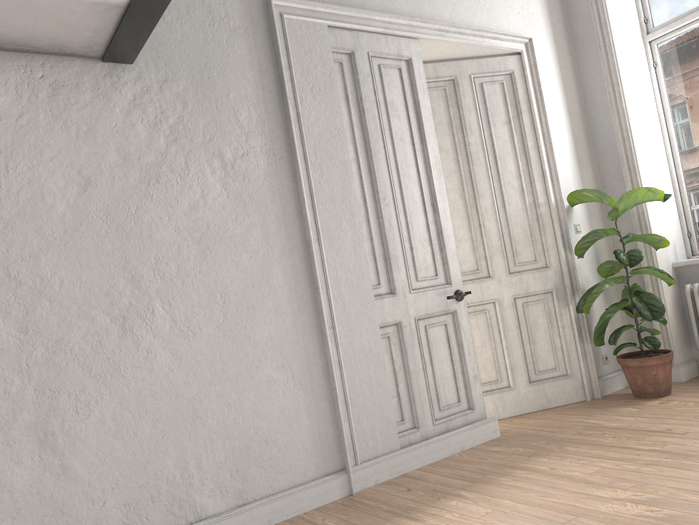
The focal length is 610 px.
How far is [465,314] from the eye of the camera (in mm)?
4158

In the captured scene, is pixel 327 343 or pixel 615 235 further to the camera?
pixel 615 235

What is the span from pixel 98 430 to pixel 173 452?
370mm

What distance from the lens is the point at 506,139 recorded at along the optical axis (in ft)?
15.8

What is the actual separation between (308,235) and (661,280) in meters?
3.09

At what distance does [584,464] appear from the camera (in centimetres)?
324

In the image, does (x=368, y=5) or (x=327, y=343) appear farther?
(x=368, y=5)

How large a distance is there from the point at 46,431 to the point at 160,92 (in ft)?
5.71

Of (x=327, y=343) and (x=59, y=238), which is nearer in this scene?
(x=59, y=238)

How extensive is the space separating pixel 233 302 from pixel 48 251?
0.92 meters

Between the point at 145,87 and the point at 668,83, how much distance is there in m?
4.33

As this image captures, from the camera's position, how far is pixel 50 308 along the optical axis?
2.73m

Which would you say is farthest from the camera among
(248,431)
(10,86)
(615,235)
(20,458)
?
(615,235)

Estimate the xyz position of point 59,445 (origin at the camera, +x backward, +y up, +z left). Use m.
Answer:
(-2.67, -0.78, 1.28)

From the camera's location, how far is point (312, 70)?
12.2 ft

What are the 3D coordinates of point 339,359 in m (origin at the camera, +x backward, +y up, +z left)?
(-3.52, -0.53, 0.06)

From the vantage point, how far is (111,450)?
2.79m

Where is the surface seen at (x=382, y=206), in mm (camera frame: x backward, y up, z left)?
(-3891, 391, -213)

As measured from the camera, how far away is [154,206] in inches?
120

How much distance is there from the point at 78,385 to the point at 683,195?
4845 millimetres

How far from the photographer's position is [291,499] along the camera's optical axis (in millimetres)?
3209

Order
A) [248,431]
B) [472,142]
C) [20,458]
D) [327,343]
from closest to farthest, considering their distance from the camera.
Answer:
1. [20,458]
2. [248,431]
3. [327,343]
4. [472,142]

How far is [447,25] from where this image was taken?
4383mm
